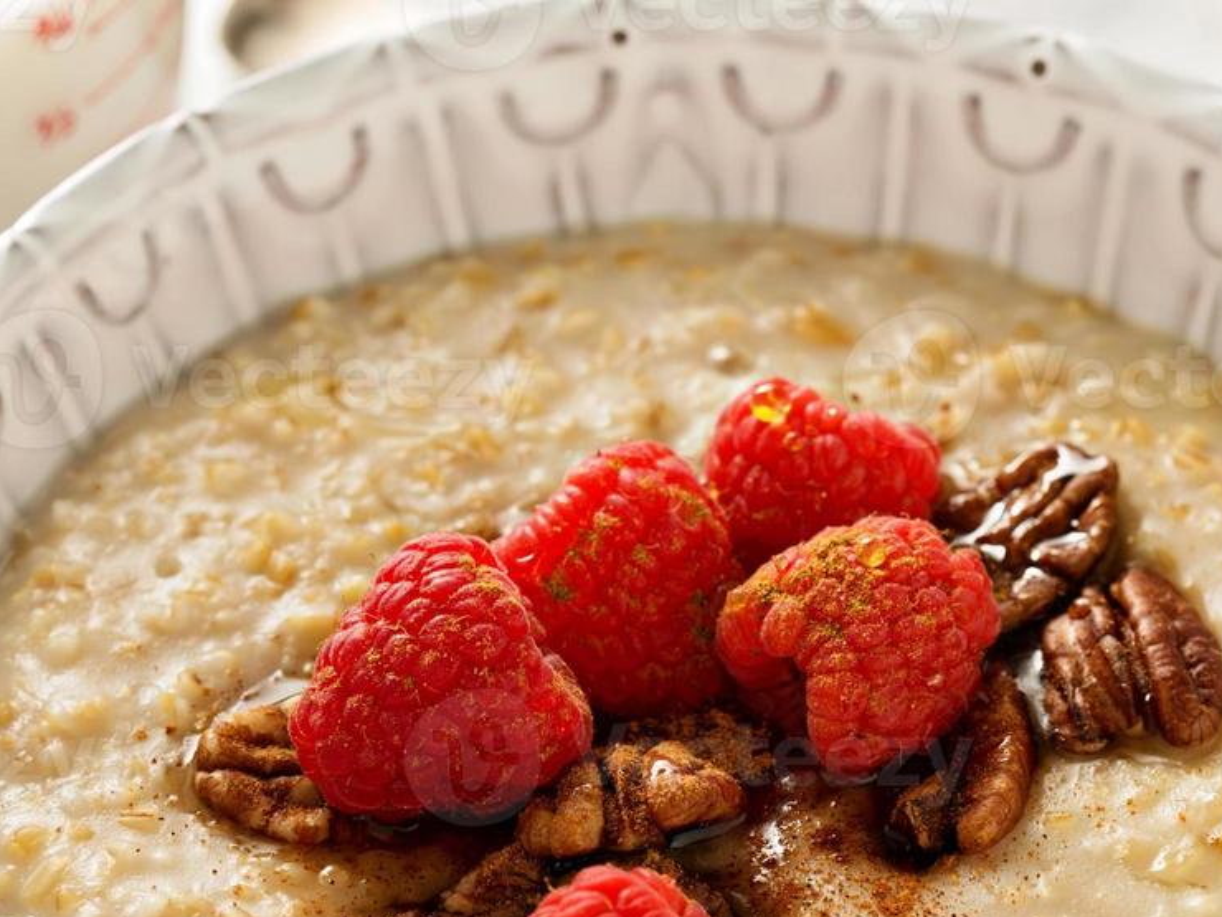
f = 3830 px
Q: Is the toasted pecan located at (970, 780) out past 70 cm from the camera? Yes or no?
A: No
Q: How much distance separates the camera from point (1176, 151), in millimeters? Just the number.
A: 375
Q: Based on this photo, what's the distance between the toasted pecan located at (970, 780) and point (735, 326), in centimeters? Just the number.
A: 6.4
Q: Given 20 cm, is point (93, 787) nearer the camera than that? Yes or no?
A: No
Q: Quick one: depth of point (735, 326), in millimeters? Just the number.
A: 375
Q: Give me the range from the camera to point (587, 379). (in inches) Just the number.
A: 14.6
